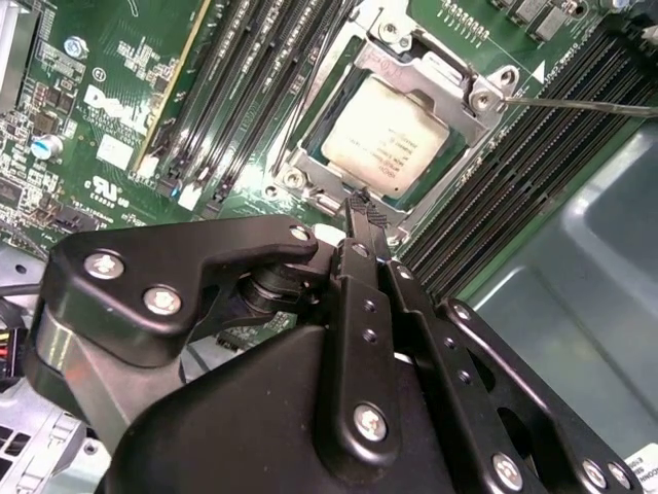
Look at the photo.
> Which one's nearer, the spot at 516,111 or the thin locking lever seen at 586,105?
thin locking lever seen at 586,105
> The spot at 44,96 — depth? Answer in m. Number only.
0.164
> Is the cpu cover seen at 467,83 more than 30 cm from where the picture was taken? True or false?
False.
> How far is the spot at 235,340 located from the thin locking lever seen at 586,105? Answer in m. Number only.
0.195
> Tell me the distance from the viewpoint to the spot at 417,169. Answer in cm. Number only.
17.3
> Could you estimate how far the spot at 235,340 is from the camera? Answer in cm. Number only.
23.0
